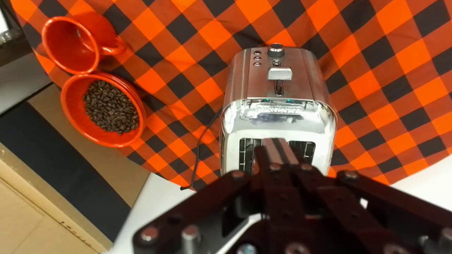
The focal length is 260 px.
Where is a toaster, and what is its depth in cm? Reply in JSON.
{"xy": [277, 104], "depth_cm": 33.4}
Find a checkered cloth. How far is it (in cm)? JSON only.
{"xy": [379, 41], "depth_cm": 43.6}
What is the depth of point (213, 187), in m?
0.111
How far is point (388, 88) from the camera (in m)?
0.483
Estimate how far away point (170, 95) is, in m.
0.534
